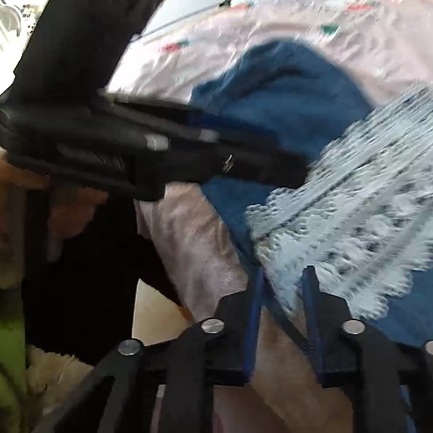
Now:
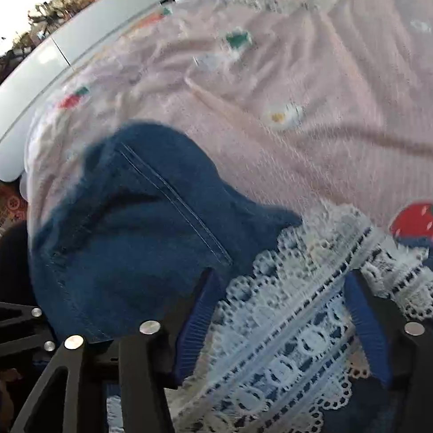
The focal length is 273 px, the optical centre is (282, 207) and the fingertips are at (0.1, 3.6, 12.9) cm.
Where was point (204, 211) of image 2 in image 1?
[347, 90]
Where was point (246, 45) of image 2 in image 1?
[337, 33]
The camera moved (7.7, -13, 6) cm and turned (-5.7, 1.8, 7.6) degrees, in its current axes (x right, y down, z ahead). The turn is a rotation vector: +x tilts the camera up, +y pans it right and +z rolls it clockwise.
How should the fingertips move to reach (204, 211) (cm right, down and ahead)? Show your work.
Match in image 1: (347, 90)
Lens distortion: too large to triangulate
Estimated depth ~ 14.5 cm
Right of the camera = (x - centre x) * depth / focal length = (204 - 282) * 14.5 / 273 = -4.1 cm
Down from the camera = (y - centre y) * depth / focal length = (211 - 207) * 14.5 / 273 = 0.2 cm
Offset = (right, down, depth) - fingertips = (-4.1, 0.2, 14.5) - (0.1, 3.6, 12.9) = (-4.2, -3.4, 1.6) cm
Between the fingers? no
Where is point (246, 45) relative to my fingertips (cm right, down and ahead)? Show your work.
Match in image 1: (337, 33)
Lens distortion: too large to triangulate
Estimated depth ~ 27.2 cm
Right of the camera ~ -4.0 cm
Down from the camera ~ -18.6 cm
Offset = (right, down, depth) - fingertips = (-4.0, -18.6, 27.2) - (0.1, 3.6, 12.9) = (-4.1, -22.2, 14.3) cm
Between the fingers? no
